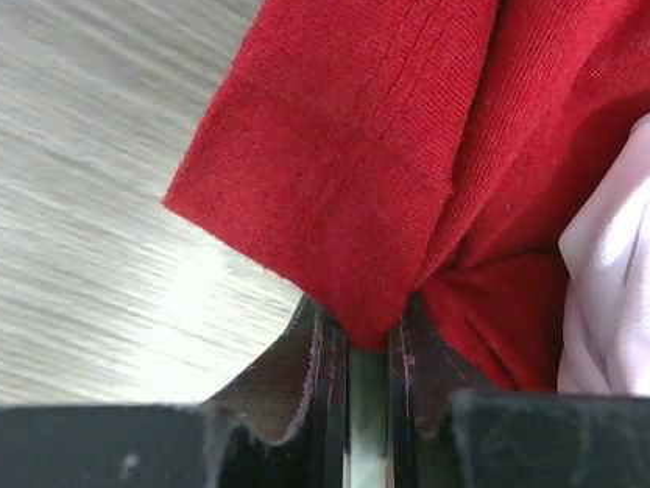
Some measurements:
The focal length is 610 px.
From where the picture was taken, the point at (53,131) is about 16.3 centimeters away.
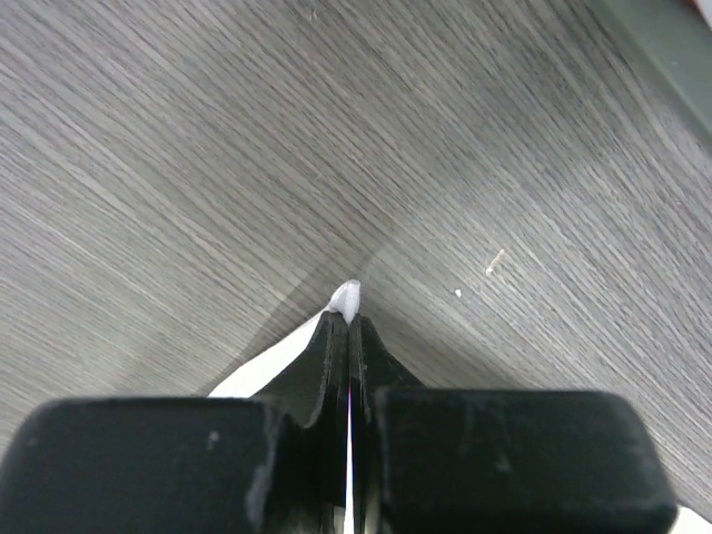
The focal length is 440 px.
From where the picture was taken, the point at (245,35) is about 12.3 centimeters away.
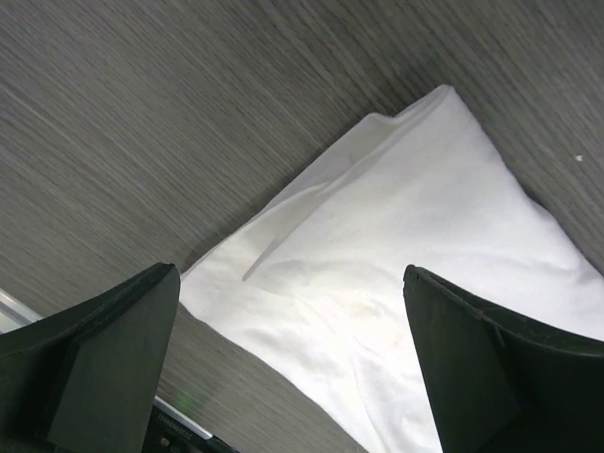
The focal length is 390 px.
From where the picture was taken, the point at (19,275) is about 26.2 centimeters away.
